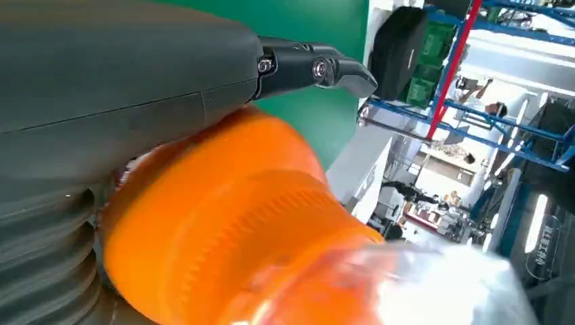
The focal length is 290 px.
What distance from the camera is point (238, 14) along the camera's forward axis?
389 millimetres

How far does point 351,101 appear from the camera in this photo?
0.916 meters

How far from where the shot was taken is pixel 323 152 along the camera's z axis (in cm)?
86.9
